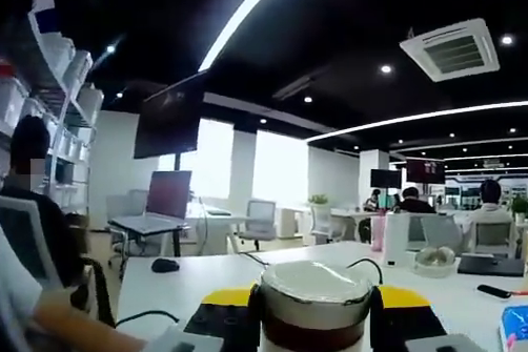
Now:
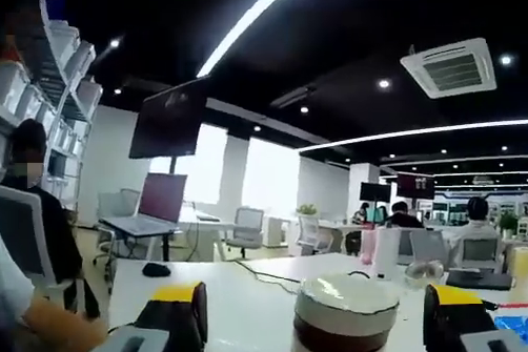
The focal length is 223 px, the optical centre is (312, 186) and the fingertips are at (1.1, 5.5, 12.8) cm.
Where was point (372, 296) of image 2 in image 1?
[342, 287]
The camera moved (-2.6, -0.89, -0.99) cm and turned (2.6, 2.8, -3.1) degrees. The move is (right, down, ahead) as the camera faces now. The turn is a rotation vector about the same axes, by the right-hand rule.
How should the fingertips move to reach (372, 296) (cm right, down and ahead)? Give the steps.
In image 1: (342, 287)
Lens distortion: too large to triangulate
Estimated depth ~ 10.8 cm
Right of the camera ~ 3.3 cm
Down from the camera ~ 6.0 cm
Offset = (right, down, depth) - fingertips = (3.3, 6.0, 10.8) - (1.1, 5.5, 12.8) = (2.2, 0.5, -2.0) cm
Between the fingers? maybe
